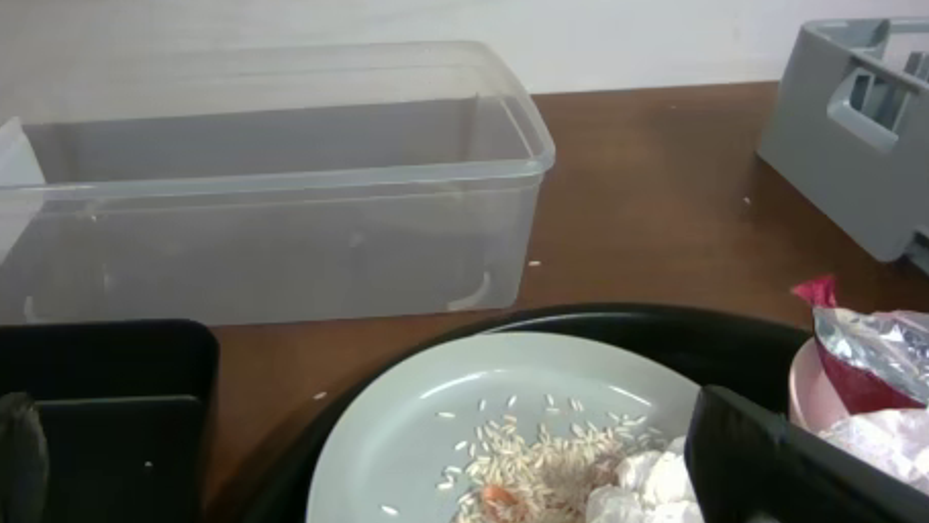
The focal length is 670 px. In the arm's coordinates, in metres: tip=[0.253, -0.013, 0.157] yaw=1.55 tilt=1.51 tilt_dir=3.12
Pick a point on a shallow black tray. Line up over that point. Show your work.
Shallow black tray: pixel (117, 376)
Going straight down, the gripper lands: below the image
Gap right in the image ≈ -0.124 m
Gap up in the image ≈ 0.161 m
Image right, in the arm's axes = (cos(yaw), sin(yaw)) = (cos(1.55), sin(1.55)) = (0.021, 1.000)
Image up, in the arm's axes = (-sin(yaw), cos(yaw)) = (-1.000, 0.021)
Move = gap right * image right + gap up * image up = -0.124 * (0.021, 1.000) + 0.161 * (-1.000, 0.021) = (-0.164, -0.121) m
Goal = tip + move = (0.253, -0.013) + (-0.164, -0.121) = (0.089, -0.134) m
Length of the move = sqrt((-0.164)^2 + (-0.121)^2) = 0.204 m
Lined up to begin with (within 0.02 m)? 0.204 >= 0.02, so no
